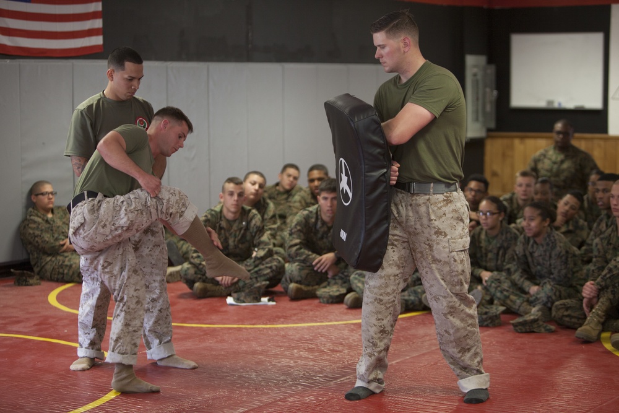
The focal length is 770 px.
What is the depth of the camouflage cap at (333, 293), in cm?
651.2
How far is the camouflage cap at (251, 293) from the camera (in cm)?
659.0
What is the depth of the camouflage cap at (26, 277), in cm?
748.4
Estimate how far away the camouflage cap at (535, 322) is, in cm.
541.4
